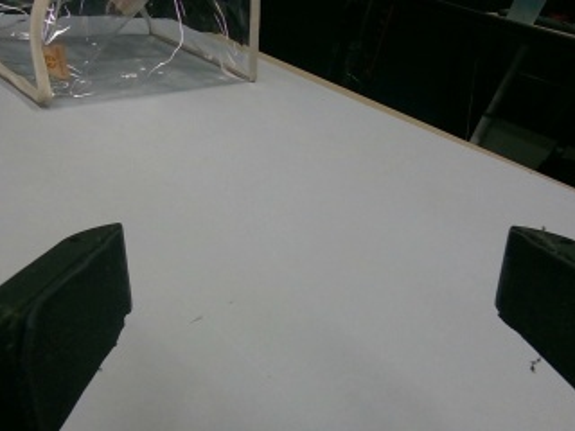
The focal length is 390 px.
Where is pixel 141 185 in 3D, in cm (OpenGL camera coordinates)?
(-9.7, 2.0, -25.6)

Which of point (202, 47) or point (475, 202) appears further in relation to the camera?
point (202, 47)

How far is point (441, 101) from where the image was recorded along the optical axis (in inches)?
62.10

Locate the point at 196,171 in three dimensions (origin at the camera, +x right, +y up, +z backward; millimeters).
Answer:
(-66, 32, -284)

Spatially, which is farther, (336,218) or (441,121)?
(441,121)

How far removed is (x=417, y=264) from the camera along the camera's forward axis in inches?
9.77

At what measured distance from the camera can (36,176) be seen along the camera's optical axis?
240 mm

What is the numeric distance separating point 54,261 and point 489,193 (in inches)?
14.57

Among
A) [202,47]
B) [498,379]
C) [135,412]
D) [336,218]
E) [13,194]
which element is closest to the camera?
[135,412]

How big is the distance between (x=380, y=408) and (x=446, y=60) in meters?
1.58

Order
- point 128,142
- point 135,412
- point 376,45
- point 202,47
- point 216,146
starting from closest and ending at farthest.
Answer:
1. point 135,412
2. point 128,142
3. point 216,146
4. point 202,47
5. point 376,45

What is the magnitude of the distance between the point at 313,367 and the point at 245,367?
3.0 cm

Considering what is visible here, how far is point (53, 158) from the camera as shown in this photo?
0.26 meters

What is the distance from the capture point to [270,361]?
169mm

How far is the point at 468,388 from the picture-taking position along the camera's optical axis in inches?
7.02

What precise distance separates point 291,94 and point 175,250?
323 mm

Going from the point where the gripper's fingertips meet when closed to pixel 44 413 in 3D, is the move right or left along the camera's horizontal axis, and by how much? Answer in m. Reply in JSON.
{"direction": "left", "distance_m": 0.045}

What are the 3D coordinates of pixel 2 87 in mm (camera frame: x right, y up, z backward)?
(-248, 112, -331)

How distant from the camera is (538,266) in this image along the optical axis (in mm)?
81

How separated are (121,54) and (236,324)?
0.40m

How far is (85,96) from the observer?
1.153ft

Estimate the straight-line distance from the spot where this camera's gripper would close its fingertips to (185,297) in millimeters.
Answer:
99

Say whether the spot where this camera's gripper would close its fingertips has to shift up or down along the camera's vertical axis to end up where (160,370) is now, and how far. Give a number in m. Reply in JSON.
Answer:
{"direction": "down", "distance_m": 0.056}

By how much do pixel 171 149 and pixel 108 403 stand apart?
204 millimetres

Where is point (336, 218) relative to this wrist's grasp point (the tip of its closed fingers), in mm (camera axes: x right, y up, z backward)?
(28, 5, -160)

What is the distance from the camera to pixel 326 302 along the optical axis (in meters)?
0.20
